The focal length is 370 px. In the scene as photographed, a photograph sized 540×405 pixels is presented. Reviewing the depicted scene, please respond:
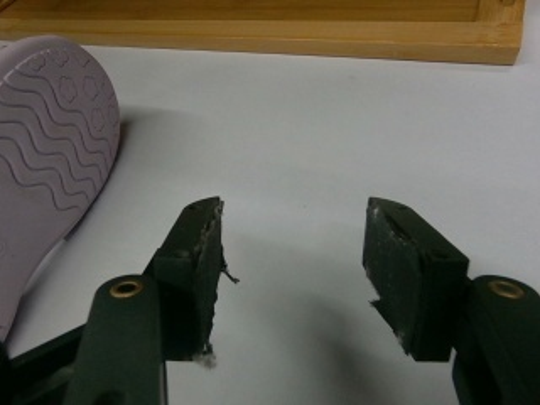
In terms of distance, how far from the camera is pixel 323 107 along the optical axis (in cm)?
18.5

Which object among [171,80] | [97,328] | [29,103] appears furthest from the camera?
[171,80]

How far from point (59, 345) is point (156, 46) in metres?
0.240

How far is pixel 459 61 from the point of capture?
0.593ft

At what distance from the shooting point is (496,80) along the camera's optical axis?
0.170 m

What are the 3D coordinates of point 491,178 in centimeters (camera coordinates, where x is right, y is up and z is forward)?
(8.5, 0.9, 14.2)

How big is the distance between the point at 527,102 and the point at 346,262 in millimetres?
108

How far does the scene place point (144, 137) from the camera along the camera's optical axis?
0.662ft

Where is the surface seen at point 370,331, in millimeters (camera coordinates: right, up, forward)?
(32, -42, 119)

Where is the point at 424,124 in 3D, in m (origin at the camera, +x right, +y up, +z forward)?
(0.069, 0.035, 0.164)

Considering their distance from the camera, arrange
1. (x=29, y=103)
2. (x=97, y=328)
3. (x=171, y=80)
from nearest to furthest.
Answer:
(x=97, y=328), (x=29, y=103), (x=171, y=80)

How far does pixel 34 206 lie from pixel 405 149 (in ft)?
0.505

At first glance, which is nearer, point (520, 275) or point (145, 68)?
point (520, 275)

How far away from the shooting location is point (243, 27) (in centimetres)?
22.8

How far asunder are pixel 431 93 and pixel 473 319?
0.137m

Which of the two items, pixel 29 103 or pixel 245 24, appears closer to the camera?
pixel 29 103

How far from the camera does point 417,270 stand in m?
0.071

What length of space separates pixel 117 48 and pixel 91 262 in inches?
7.26

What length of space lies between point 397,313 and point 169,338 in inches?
1.91

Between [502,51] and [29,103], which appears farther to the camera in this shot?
[502,51]

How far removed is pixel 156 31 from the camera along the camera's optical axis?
0.253 m

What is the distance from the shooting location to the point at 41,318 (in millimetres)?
148

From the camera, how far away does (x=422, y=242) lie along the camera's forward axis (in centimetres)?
7.4
